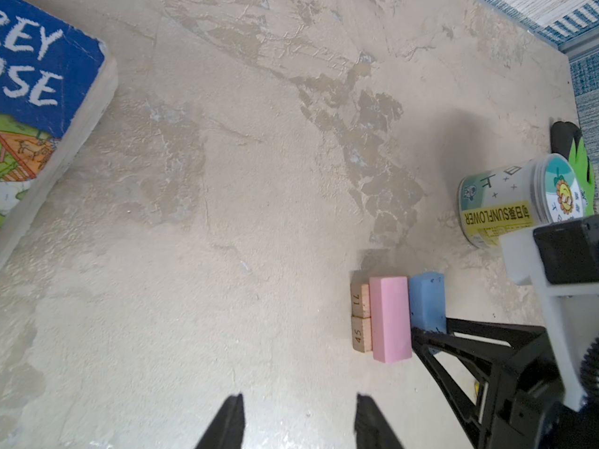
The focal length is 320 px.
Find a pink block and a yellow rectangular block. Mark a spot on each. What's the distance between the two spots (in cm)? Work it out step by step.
Pink block: pixel (388, 289), depth ≈ 25.2 cm
Yellow rectangular block: pixel (360, 322), depth ≈ 25.6 cm
Gap in the image plane ≈ 3.4 cm
Depth gap = 25.6 − 25.2 = 0.4 cm
Distance = √(gap in the image plane² + depth gap²) = √(3.4² + 0.4²) = 3.4 cm
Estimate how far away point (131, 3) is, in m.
0.213
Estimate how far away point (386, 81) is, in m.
0.329
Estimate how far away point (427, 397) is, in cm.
29.7
